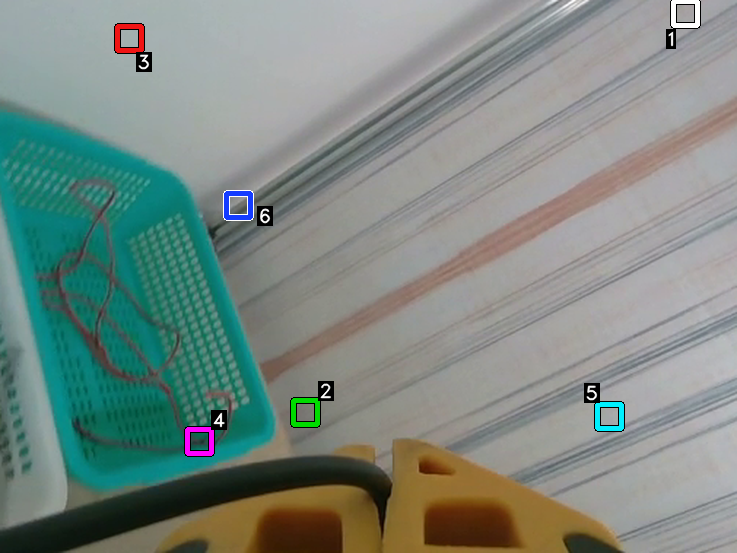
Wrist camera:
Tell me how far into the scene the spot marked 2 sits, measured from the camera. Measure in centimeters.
89.8 centimeters.

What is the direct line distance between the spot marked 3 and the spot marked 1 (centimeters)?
69.5 centimeters.

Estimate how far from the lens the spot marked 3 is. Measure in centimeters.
60.3 centimeters.

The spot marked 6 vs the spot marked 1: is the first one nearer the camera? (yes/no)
No.

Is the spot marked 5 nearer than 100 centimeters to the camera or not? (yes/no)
Yes.

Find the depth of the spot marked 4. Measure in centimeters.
63.7 centimeters.

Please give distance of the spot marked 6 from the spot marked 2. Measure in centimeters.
35.9 centimeters.

